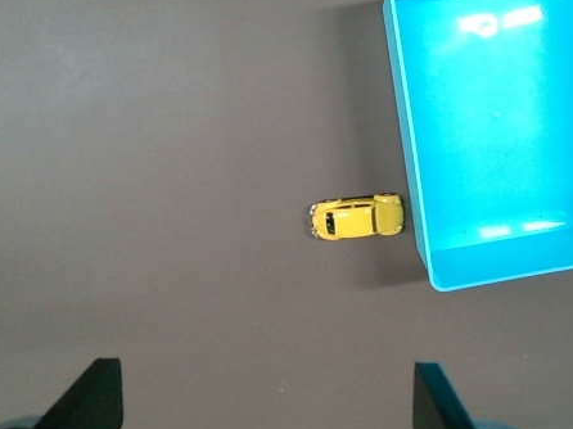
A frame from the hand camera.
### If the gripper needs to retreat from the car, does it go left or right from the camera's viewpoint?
left

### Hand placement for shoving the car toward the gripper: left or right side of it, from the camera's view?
right

